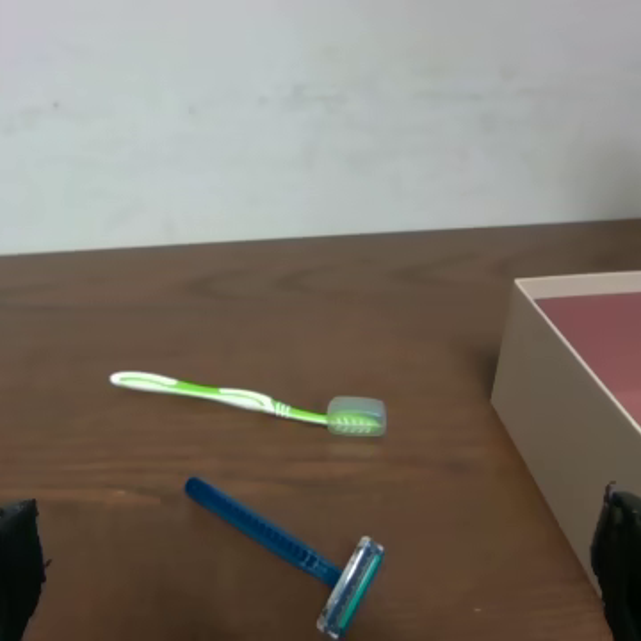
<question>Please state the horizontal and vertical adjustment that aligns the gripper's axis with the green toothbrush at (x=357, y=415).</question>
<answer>right 0.031 m, down 0.136 m</answer>
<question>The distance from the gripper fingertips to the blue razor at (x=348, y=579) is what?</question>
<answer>0.184 m</answer>
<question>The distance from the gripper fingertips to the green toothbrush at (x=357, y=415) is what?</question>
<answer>0.263 m</answer>
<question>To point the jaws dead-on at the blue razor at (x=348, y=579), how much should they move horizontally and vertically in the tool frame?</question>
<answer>right 0.019 m, down 0.145 m</answer>
